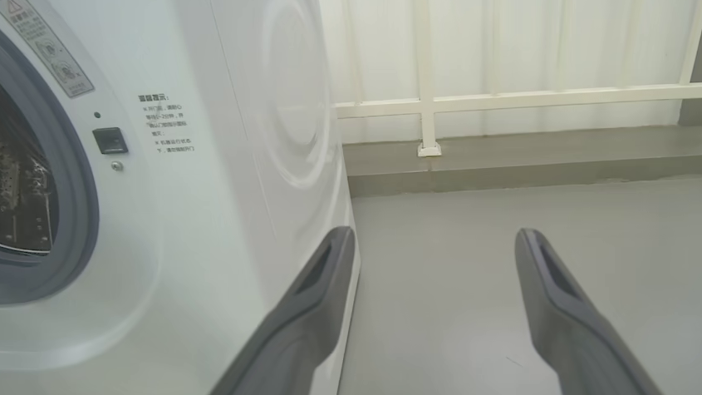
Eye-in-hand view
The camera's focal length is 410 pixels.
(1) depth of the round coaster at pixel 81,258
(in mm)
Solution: round coaster not found
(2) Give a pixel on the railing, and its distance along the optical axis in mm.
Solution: 555,94, 1129 mm
